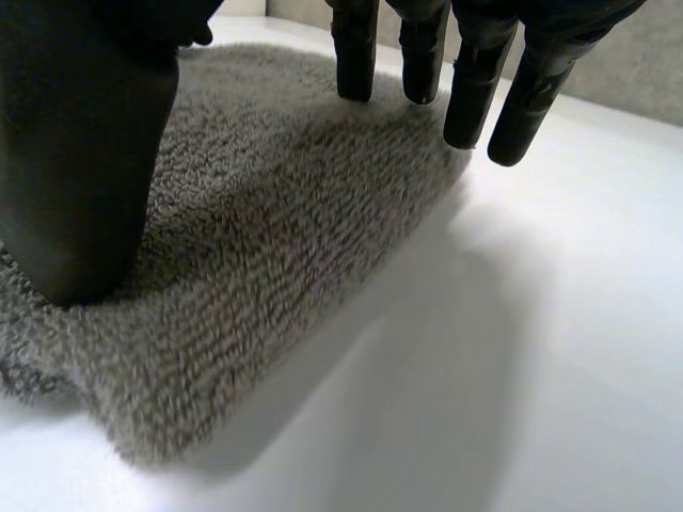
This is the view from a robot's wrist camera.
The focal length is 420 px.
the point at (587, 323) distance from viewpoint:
192 millimetres
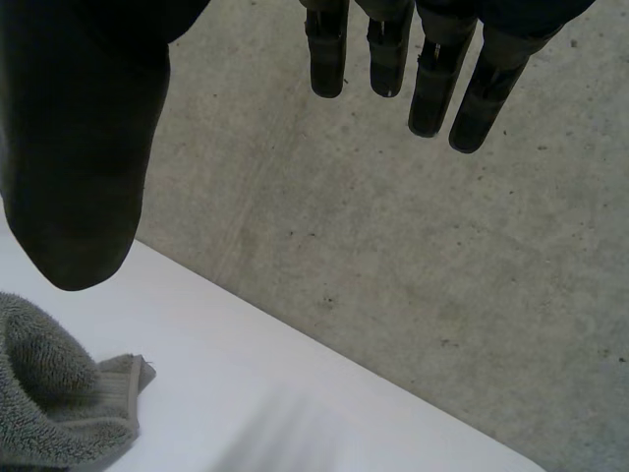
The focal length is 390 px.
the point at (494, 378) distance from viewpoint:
619 millimetres
